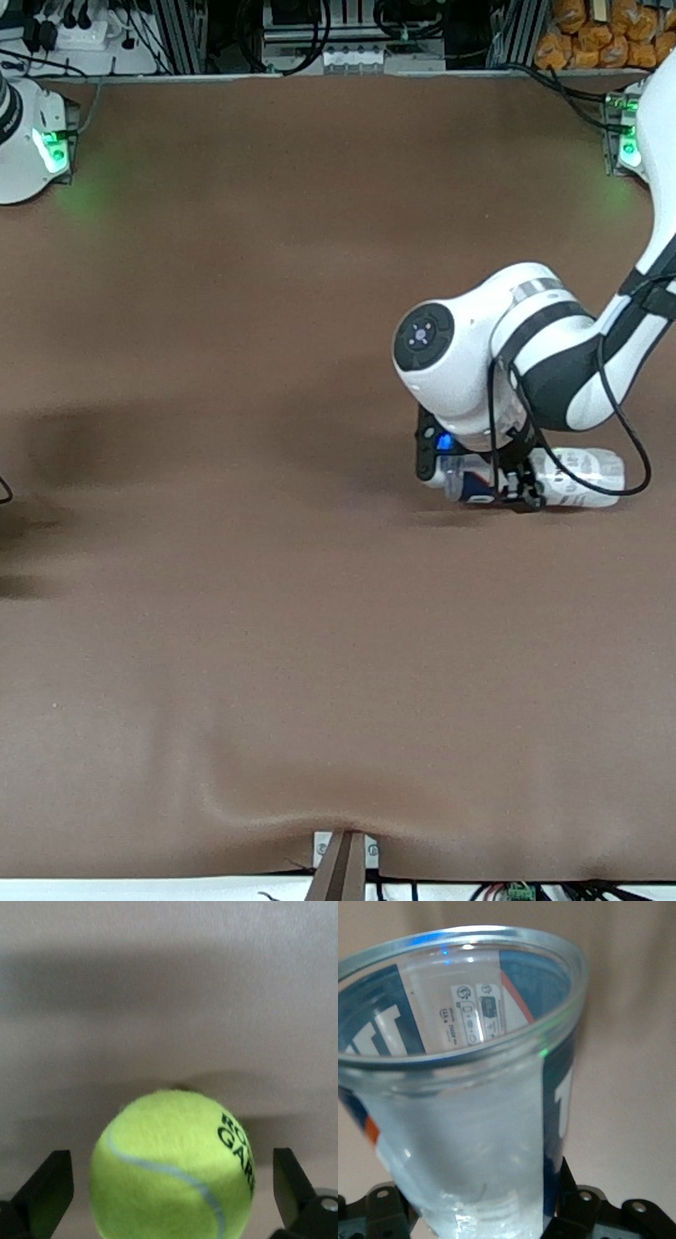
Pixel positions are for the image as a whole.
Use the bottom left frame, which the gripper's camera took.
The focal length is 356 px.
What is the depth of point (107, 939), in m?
0.149
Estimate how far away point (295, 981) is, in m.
0.154
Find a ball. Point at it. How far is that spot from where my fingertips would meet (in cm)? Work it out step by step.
Where the fingertips would meet: pixel (172, 1158), depth: about 16.4 cm
Ball: pixel (174, 1170), depth: about 11.6 cm
Ahead = object depth - fingertip depth = 11.6 - 16.4 = -4.8 cm
Right of the fingertips: about 0.4 cm
Down from the fingertips: about -1.4 cm
Straight-line distance = sqrt(ahead^2 + right^2 + down^2) = sqrt((-4.8)^2 + 0.4^2 + (-1.4)^2) = 5.0 cm
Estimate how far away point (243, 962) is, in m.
0.152
